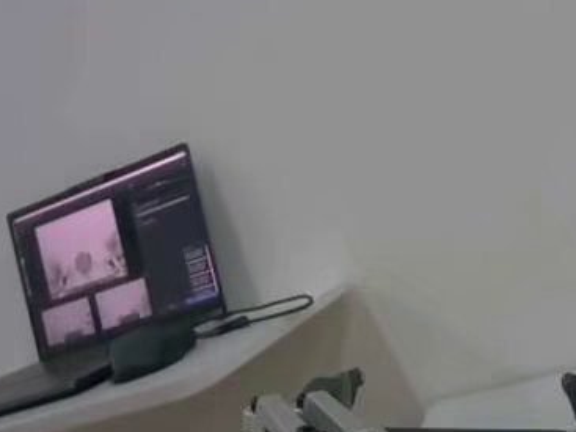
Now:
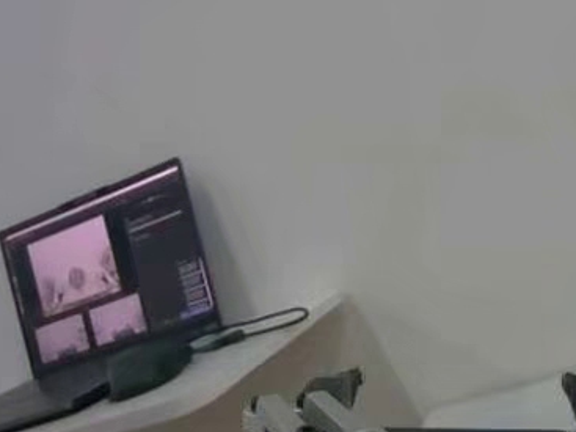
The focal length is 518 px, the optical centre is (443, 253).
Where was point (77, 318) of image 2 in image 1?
[83, 301]
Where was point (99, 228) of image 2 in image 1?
[106, 212]
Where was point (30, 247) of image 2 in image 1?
[38, 230]
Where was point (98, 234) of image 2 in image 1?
[105, 219]
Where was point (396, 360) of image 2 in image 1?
[400, 350]
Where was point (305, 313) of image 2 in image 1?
[309, 300]
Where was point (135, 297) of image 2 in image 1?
[141, 282]
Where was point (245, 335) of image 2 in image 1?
[249, 321]
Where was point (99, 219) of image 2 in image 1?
[107, 203]
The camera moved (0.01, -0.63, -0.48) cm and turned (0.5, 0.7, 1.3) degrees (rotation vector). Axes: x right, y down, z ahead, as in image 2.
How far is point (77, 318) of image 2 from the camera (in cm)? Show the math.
Match in image 1: (83, 301)
Lens distortion: small
Without the rotation = (83, 301) rotated by (-0.5, -0.7, -1.3) degrees = (74, 314)
Shift in y = 314 - 318 = -4 px, too small to triangulate
Depth ~ 78.2 cm
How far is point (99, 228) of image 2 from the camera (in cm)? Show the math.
Match in image 1: (106, 212)
Lens distortion: small
Without the rotation = (106, 212) rotated by (-0.5, -0.7, -1.3) degrees = (96, 224)
Shift in y = 224 - 228 = -4 px, too small to triangulate
Depth ~ 77.0 cm
